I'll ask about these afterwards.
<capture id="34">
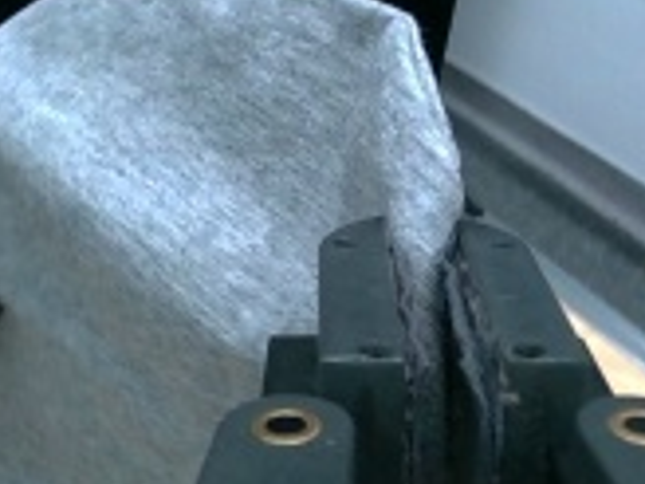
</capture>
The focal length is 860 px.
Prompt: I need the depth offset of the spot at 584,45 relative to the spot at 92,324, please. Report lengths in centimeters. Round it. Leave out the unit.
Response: 143

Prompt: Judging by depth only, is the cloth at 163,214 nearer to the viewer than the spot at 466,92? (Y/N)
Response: Y.

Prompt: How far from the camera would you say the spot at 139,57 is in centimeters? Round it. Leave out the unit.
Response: 17

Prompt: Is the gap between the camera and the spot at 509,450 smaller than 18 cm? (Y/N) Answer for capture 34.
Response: Y.

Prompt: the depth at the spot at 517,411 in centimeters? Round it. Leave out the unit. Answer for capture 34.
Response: 8

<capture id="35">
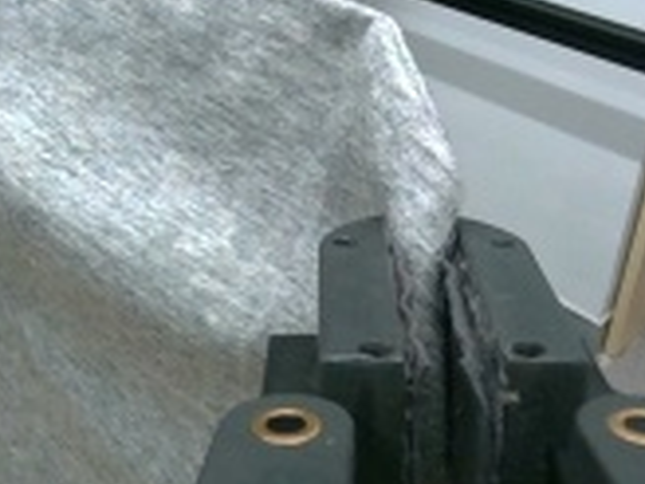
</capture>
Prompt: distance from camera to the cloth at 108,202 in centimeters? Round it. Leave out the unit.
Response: 16

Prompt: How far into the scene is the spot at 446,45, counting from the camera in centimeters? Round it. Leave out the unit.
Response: 157

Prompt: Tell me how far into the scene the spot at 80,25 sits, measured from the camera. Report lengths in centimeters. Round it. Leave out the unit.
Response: 18

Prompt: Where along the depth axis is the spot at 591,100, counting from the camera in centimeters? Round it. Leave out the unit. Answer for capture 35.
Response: 140

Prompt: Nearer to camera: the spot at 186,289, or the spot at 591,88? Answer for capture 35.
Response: spot at 186,289

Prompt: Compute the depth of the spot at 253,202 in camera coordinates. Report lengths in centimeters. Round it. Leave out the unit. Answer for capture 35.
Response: 16

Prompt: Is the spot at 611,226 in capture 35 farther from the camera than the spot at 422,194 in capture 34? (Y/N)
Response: Y.

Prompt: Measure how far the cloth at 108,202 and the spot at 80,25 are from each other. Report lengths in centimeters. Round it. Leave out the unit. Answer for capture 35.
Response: 4

